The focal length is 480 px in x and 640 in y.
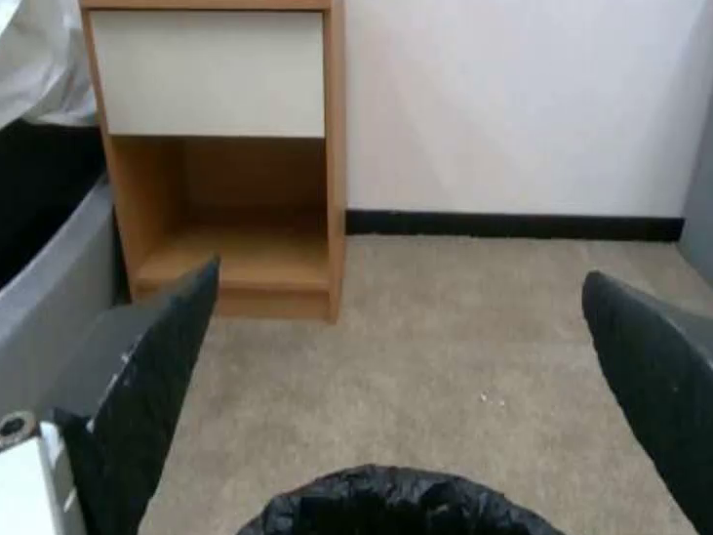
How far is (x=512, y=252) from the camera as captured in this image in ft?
3.697

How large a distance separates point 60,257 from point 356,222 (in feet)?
2.142

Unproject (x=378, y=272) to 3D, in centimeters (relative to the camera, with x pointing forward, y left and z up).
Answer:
(106.0, -5.1, -1.0)

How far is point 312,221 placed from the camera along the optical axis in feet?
3.585

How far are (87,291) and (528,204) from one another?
37.41 inches

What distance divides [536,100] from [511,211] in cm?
20.4

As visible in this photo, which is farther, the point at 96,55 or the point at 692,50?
the point at 692,50

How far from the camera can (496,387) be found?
0.784 meters

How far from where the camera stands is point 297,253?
3.219 feet

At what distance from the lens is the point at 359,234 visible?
1.196m

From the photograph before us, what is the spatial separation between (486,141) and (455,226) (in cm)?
16.9

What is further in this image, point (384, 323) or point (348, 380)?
point (384, 323)

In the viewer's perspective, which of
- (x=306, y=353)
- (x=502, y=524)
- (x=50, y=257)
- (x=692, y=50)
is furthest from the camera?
(x=692, y=50)

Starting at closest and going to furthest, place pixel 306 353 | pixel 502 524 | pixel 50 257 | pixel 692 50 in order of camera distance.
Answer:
pixel 502 524
pixel 50 257
pixel 306 353
pixel 692 50

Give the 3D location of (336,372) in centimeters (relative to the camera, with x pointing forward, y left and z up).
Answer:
(81.3, 3.2, -13.5)

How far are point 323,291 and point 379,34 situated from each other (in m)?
0.460

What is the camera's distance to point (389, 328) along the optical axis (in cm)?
90.5

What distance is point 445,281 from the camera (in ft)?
3.385

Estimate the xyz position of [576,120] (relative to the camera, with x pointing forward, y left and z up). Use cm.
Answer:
(108.9, -50.8, 25.3)

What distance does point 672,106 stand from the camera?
1.065 m

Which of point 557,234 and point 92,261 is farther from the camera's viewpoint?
point 557,234

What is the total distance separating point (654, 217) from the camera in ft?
3.773

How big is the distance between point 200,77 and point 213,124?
0.190ft
